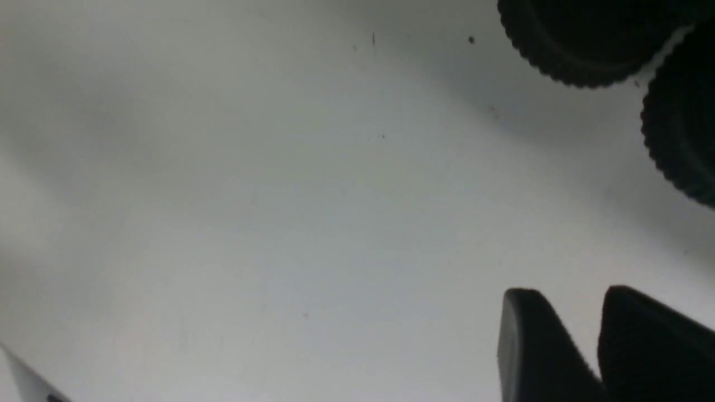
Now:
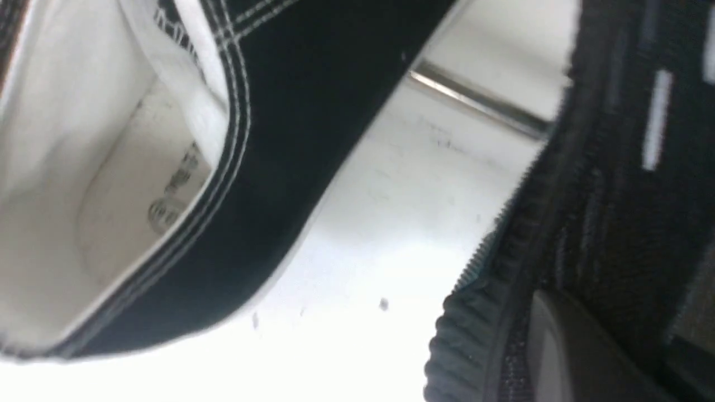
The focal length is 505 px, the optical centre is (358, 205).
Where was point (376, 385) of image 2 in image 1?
[450, 100]
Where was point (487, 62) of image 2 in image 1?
out of view
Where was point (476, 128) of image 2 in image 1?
out of view
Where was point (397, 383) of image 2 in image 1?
[466, 100]
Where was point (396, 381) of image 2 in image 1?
[466, 99]
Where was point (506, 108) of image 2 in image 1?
out of view
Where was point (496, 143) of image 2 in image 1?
out of view
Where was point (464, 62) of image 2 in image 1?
out of view
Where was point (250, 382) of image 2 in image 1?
[359, 86]
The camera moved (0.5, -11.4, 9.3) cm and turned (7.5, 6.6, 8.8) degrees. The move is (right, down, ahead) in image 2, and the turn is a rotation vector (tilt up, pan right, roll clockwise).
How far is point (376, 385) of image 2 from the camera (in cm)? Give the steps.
Same point in image 1: (450, 100)
Lens distortion: small
Corrected for the turn = (450, 100) rotated by (-7.5, -6.6, -8.8) degrees = (378, 160)
Shift in y = 160 - 385 = -225 px
Pixels from centre = 160 - 205 = -45 px
Depth = (focal length × move down - pixels from centre × move ahead) / shift = (505 × (-11.4) - (-45) × 9.3) / (-225) = (-5757 - (-418.5)) / (-225) = -5338.5 / (-225) = 23.7 cm
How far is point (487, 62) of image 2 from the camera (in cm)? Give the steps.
Same point in image 1: out of view, so can't triangulate
Depth ≈ 25.0 cm
